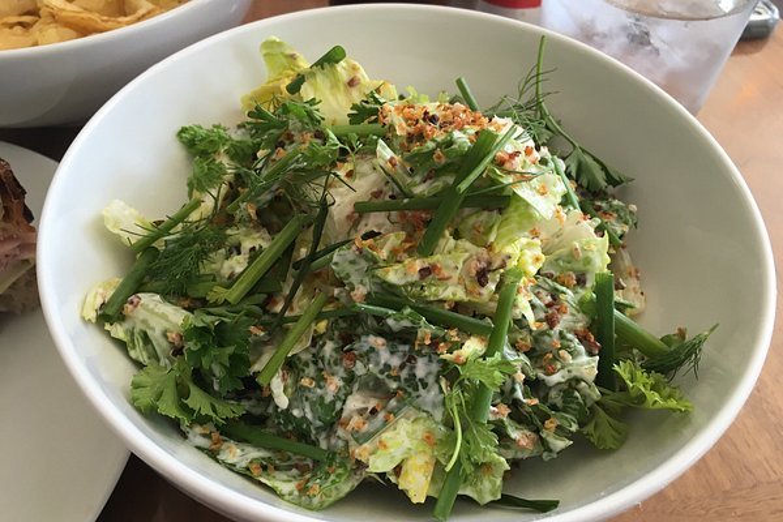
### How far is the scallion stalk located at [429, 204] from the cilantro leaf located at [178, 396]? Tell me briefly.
Looks like 9.1 cm.

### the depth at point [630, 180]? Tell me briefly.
40.2 cm or so.

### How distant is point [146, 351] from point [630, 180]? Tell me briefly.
Roughly 17.3 cm.

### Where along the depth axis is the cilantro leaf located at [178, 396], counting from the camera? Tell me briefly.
33.3 cm from the camera.

